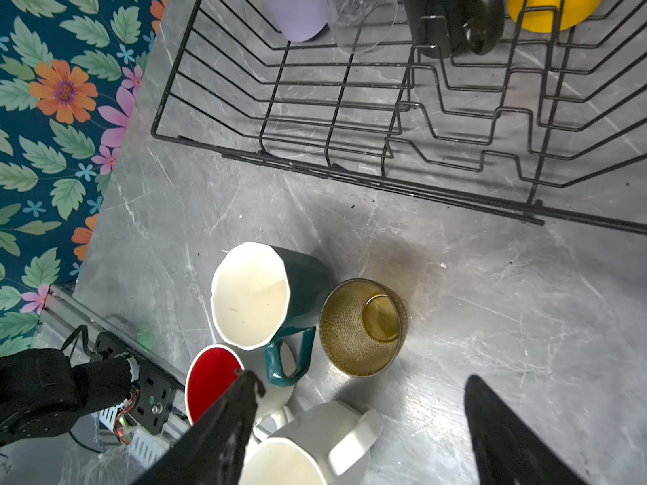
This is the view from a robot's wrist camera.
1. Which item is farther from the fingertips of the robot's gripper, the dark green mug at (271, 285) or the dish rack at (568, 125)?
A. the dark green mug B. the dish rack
B. the dish rack
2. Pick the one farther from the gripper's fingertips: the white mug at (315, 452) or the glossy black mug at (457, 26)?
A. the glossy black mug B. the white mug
A. the glossy black mug
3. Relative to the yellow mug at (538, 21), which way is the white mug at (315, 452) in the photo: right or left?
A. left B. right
A. left
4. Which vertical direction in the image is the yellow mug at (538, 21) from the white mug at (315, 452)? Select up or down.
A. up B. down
A. up
